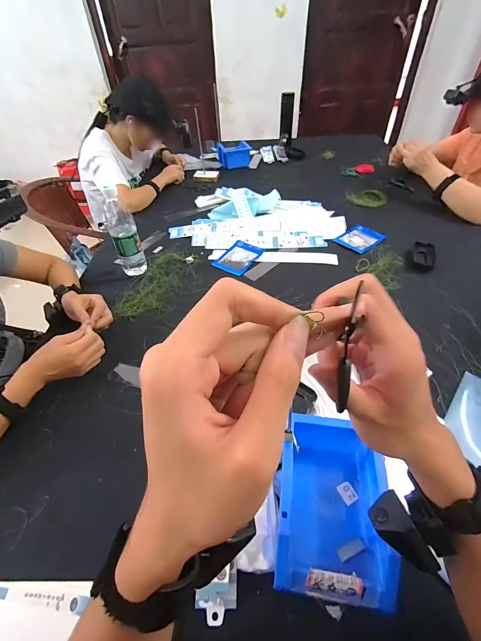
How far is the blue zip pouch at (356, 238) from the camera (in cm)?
88.6
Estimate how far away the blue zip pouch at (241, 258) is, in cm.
84.1
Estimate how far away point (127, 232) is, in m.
0.72
